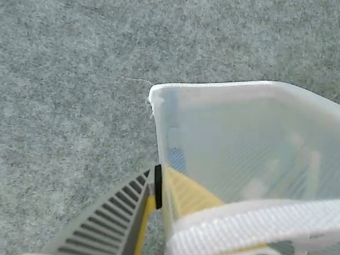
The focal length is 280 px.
From the translucent white zip pouch located at column 243, row 143, how far is pixel column 185, row 147? A rough figure will do.
4 cm
Of the two, pixel column 106, row 198 and pixel column 185, row 147, which is closest to the camera?
pixel column 106, row 198
Say the depth of pixel column 60, row 78. A rough figure will do.
25 cm
Between pixel column 15, row 163 and the translucent white zip pouch located at column 243, row 143, which is nearer the lens?
the translucent white zip pouch located at column 243, row 143
Say whether pixel column 84, row 141 sits closer to the lens than pixel column 292, row 144 does. (yes/no)
no
Guess how far pixel column 261, row 124 is from the lens. A rough figure will do.
21 cm
